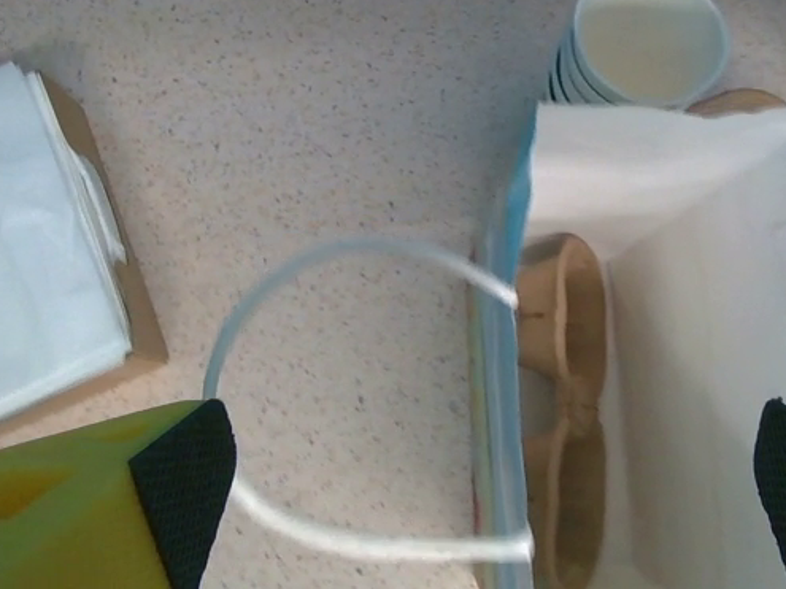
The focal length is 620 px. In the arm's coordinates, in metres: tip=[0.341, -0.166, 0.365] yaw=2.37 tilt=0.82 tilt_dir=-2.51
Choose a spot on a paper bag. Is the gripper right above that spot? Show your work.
Paper bag: pixel (728, 230)
Where the gripper would land: (410, 422)
Gap right in the picture ≈ 0.142 m
Gap up in the picture ≈ 0.088 m
Picture right, in the arm's axes = (cos(yaw), sin(yaw)) = (cos(2.37), sin(2.37)) = (-0.717, 0.697)
Picture up, in the arm's axes = (-sin(yaw), cos(yaw)) = (-0.697, -0.717)
Move = gap right × picture right + gap up × picture up = 0.142 × (-0.717, 0.697) + 0.088 × (-0.697, -0.717) = (-0.163, 0.036) m
New position = tip + move = (0.341, -0.166) + (-0.163, 0.036) = (0.178, -0.130) m
Length of the move = √((-0.163)² + 0.036²) = 0.167 m
Lined up (within 0.02 m)? 0.167 ≥ 0.02, so no
